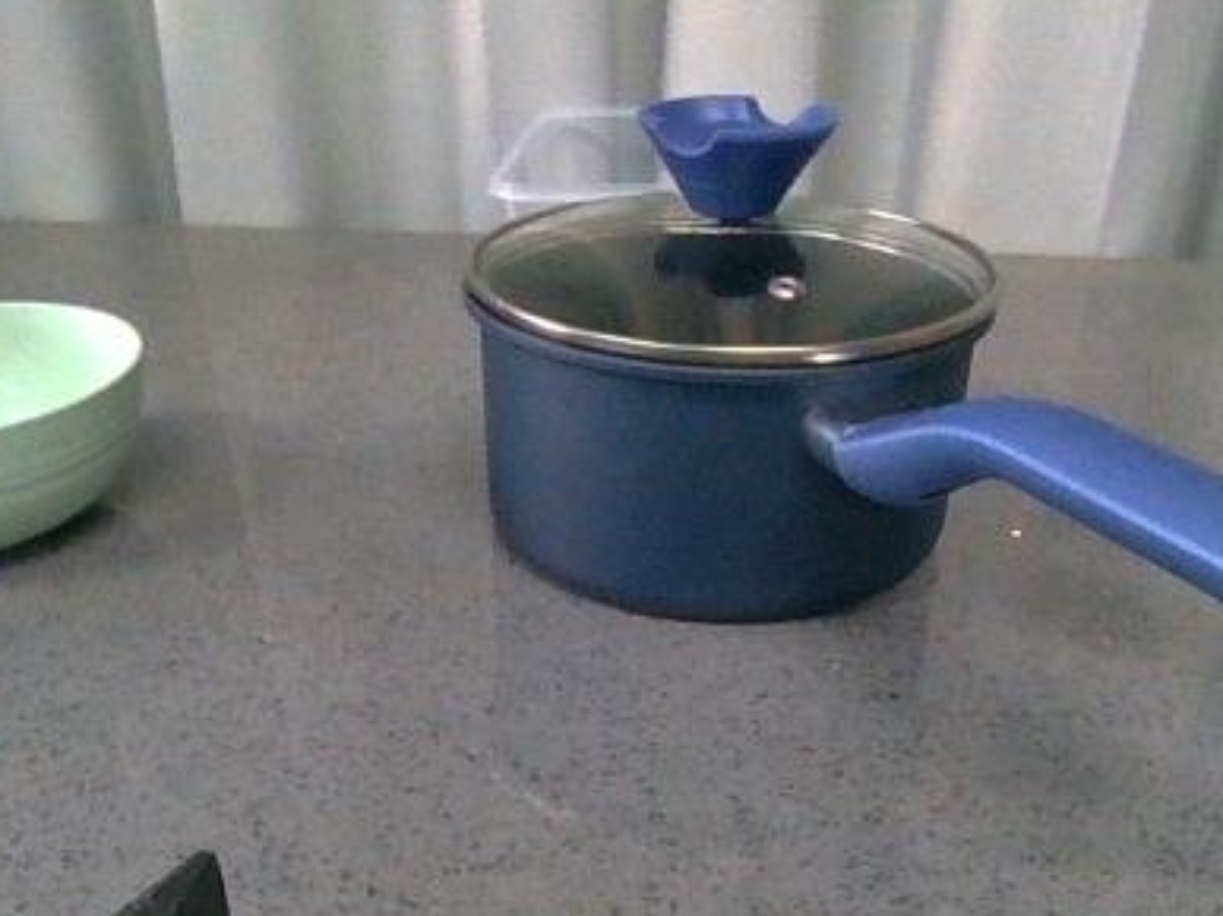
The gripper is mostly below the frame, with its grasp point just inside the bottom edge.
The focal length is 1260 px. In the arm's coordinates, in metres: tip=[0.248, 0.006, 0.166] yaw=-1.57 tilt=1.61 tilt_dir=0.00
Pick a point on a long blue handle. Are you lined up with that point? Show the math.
Long blue handle: pixel (1170, 529)
Spot straight below the gripper: below the image
Gap right in the image ~ 0.099 m
Gap up in the image ~ 0.146 m
Image right, in the arm's axes = (cos(yaw), sin(yaw)) = (cos(-1.57), sin(-1.57)) = (0.001, -1.000)
Image up, in the arm's axes = (-sin(yaw), cos(yaw)) = (1.000, 0.001)
Move = gap right * image right + gap up * image up = 0.099 * (0.001, -1.000) + 0.146 * (1.000, 0.001) = (0.146, -0.099) m
New position = tip + move = (0.248, 0.006) + (0.146, -0.099) = (0.394, -0.093) m
Length of the move = sqrt(0.146**2 + (-0.099)**2) = 0.176 m
Lined up (within 0.02 m)? 0.176 >= 0.02, so no
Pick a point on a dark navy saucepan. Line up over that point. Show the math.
Dark navy saucepan: pixel (728, 440)
Spot straight below the gripper: below the image
Gap right in the image ~ 0.022 m
Gap up in the image ~ 0.259 m
Image right, in the arm's axes = (cos(yaw), sin(yaw)) = (cos(-1.57), sin(-1.57)) = (0.001, -1.000)
Image up, in the arm's axes = (-sin(yaw), cos(yaw)) = (1.000, 0.001)
Move = gap right * image right + gap up * image up = 0.022 * (0.001, -1.000) + 0.259 * (1.000, 0.001) = (0.259, -0.022) m
New position = tip + move = (0.248, 0.006) + (0.259, -0.022) = (0.507, -0.016) m
Length of the move = sqrt(0.259**2 + (-0.022)**2) = 0.260 m
Lined up before moving (within 0.02 m)? 0.260 >= 0.02, so no
